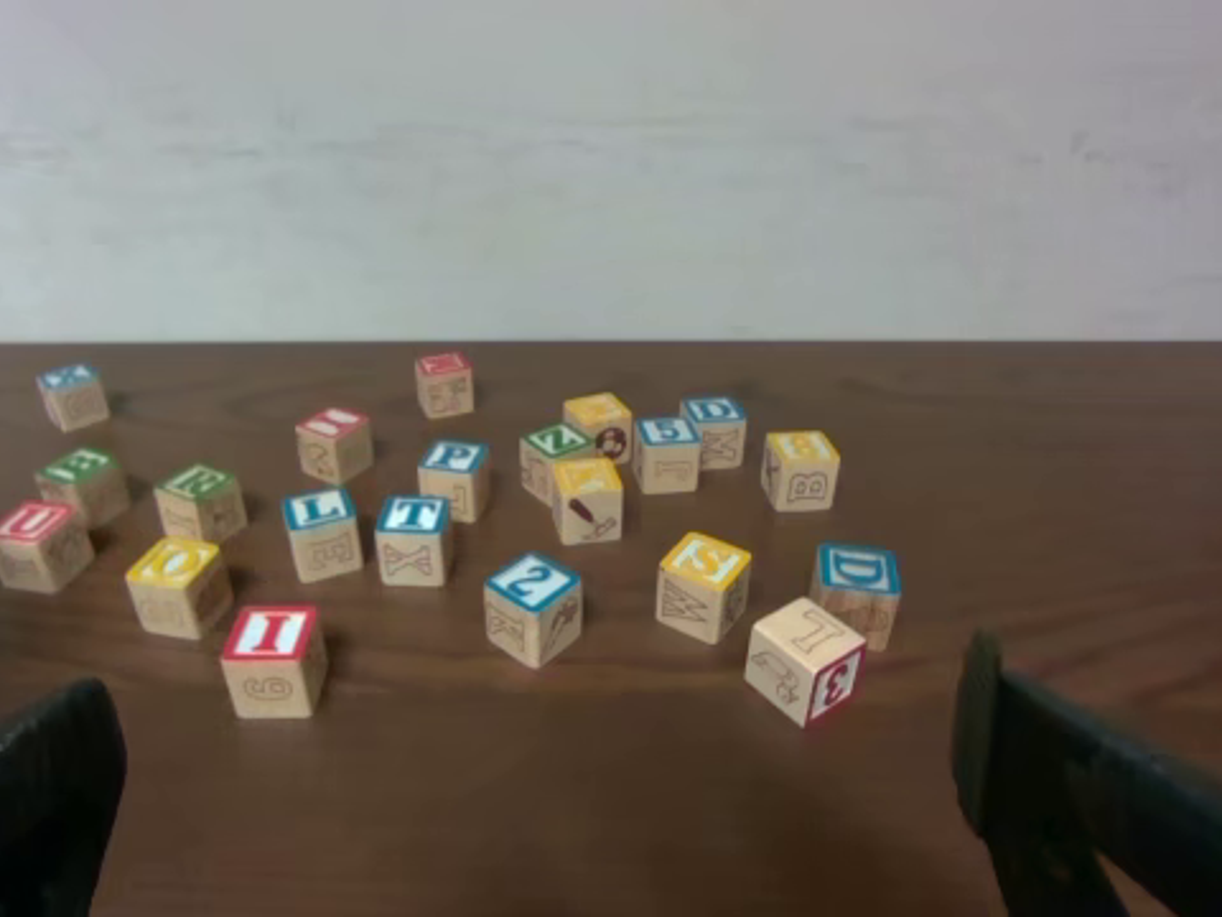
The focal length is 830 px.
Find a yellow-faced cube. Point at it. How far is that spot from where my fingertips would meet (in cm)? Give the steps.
Where the fingertips would meet: at (529, 758), depth: about 9.5 cm
Yellow-faced cube: at (803, 457), depth: about 42.0 cm
Forward = object depth - fingertip depth = 42.0 - 9.5 = 32.5 cm
Right of the fingertips: about 13.8 cm
Down from the fingertips: about -3.3 cm
Total distance = sqrt(forward^2 + right^2 + down^2) = sqrt(32.5^2 + 13.8^2 + (-3.3)^2) = 35.5 cm
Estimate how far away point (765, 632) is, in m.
0.311
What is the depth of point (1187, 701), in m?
0.318
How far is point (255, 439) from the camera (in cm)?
50.7
